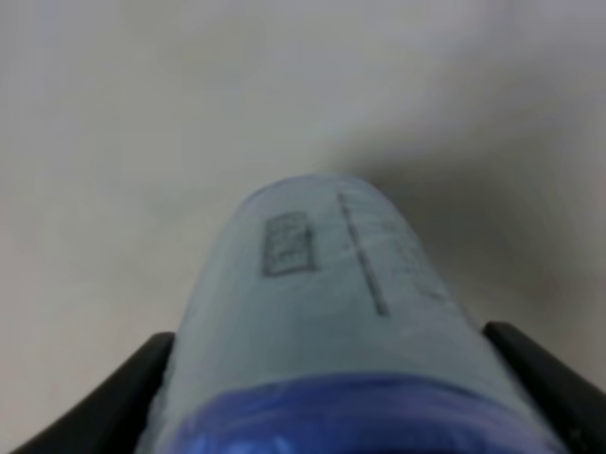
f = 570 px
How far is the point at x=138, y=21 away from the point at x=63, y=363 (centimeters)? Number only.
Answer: 14.1
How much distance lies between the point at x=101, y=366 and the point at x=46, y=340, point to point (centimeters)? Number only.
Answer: 2.4
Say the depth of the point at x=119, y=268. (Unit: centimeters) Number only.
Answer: 23.6
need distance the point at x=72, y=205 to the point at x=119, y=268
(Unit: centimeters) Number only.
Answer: 3.1
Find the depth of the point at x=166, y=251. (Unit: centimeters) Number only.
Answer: 23.9
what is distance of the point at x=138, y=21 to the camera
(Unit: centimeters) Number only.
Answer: 23.6
